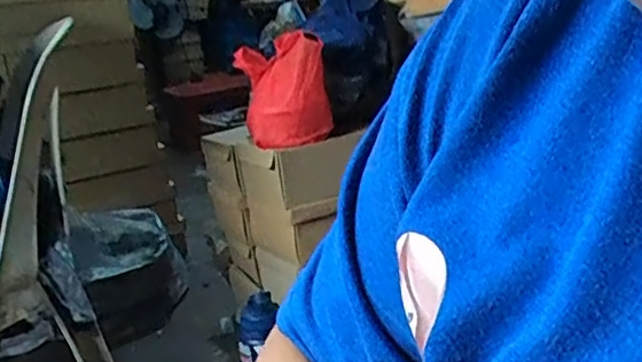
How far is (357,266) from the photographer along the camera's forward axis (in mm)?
289

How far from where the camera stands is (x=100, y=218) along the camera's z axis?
67.76 inches

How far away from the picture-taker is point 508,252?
191 mm

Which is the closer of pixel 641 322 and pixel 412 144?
pixel 641 322

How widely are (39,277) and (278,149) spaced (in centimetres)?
41.2

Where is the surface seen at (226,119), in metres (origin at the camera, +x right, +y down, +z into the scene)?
(-0.413, -0.268, 2.867)

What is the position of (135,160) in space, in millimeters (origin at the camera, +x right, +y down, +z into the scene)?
(-584, -63, 2070)

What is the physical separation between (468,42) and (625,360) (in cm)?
11.4

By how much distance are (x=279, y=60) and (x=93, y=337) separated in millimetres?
552

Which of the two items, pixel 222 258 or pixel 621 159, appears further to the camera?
pixel 222 258

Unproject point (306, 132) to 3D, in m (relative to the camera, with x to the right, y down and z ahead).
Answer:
(-0.024, -0.081, 1.084)

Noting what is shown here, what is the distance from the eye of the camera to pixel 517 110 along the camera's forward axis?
0.200 m

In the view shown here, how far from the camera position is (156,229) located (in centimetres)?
165.4

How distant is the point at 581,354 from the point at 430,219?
65mm

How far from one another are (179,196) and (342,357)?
1922mm

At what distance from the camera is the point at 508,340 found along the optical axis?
0.183 m

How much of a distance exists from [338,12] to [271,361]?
97.9 cm

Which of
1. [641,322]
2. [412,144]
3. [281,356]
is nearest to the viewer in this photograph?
[641,322]

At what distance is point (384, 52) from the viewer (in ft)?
4.074

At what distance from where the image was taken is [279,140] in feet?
3.553

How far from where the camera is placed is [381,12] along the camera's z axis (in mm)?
1255

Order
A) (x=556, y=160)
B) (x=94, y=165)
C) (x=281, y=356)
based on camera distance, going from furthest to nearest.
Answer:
1. (x=94, y=165)
2. (x=281, y=356)
3. (x=556, y=160)

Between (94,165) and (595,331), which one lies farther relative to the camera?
(94,165)
